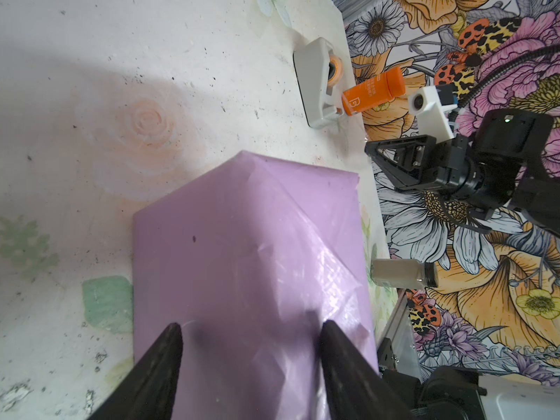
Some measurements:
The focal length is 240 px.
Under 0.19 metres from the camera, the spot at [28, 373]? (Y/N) Y
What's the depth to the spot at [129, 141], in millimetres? The spot at [129, 141] sits about 163 millimetres away.
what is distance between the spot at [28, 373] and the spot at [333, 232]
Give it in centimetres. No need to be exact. Roughly 17 centimetres in a straight line.
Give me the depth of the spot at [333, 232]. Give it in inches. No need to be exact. I'd estimate 4 inches.
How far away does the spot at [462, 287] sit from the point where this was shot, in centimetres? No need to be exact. That's 64 centimetres.
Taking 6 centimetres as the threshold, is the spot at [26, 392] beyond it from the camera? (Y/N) Y
